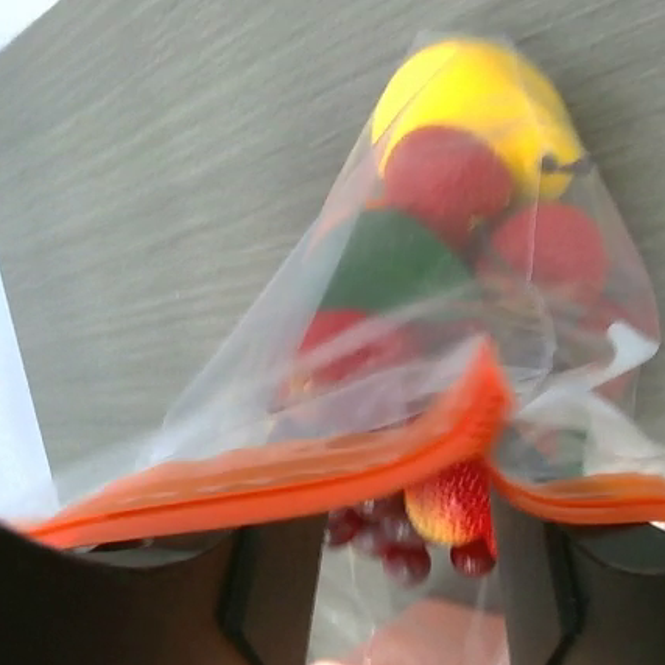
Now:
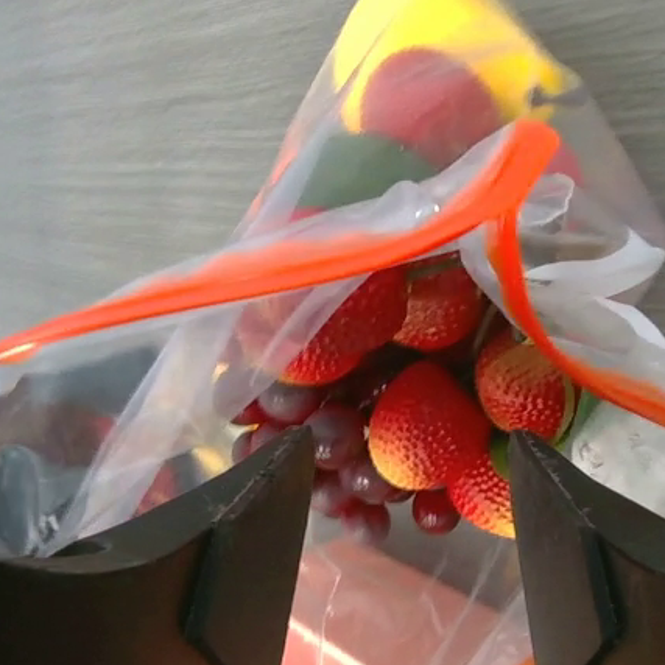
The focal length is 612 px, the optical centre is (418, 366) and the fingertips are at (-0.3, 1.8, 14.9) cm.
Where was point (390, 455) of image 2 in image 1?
[428, 512]
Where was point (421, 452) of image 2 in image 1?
[456, 505]
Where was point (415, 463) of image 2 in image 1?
[452, 517]
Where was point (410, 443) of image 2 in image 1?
[445, 496]
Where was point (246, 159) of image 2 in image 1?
[256, 271]
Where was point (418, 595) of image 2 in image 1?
[468, 627]
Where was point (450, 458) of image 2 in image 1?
[484, 508]
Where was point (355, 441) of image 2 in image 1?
[396, 501]
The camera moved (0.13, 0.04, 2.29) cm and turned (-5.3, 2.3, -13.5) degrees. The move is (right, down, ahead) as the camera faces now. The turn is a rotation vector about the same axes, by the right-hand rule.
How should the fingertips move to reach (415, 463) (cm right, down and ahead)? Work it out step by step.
In image 1: (452, 517)
Lens distortion: too large to triangulate
Depth ≈ 18.0 cm
Right of the camera = (x - centre x) · depth / focal length = (415 - 418) · 18.0 / 612 = -0.1 cm
Down from the camera = (y - centre y) · depth / focal length = (463 - 366) · 18.0 / 612 = 2.9 cm
Offset = (right, down, depth) - fingertips = (-0.1, 2.9, 18.0) - (-0.3, 1.8, 14.9) = (0.2, 1.1, 3.1) cm
Between the fingers? no
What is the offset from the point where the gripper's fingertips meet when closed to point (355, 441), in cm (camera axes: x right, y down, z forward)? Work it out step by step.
In image 1: (396, 501)
Lens distortion: small
Corrected for the turn = (396, 501) rotated by (5.3, -2.3, 13.5) degrees = (348, 432)
Parallax in y = 432 - 441 = -9 px, too small to triangulate
Depth ≈ 19.4 cm
Right of the camera = (x - centre x) · depth / focal length = (355 - 418) · 19.4 / 612 = -2.0 cm
Down from the camera = (y - centre y) · depth / focal length = (441 - 366) · 19.4 / 612 = 2.4 cm
Offset = (right, down, depth) - fingertips = (-2.0, 2.4, 19.4) - (-0.3, 1.8, 14.9) = (-1.7, 0.6, 4.5) cm
Between the fingers? no
